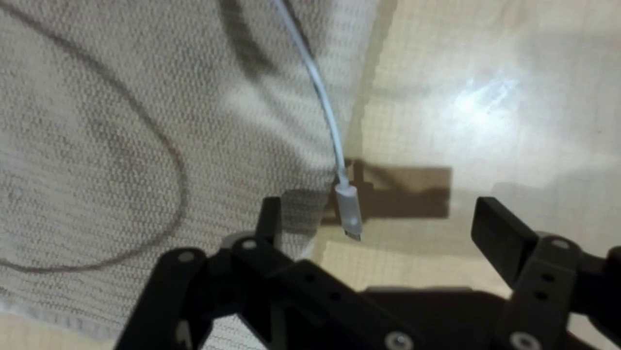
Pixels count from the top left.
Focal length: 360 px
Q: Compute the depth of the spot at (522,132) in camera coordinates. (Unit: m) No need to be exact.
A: Approx. 0.17 m
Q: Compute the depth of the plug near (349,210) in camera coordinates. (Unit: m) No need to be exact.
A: Approx. 0.18 m
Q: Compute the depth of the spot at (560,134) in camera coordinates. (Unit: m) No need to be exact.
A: Approx. 0.17 m
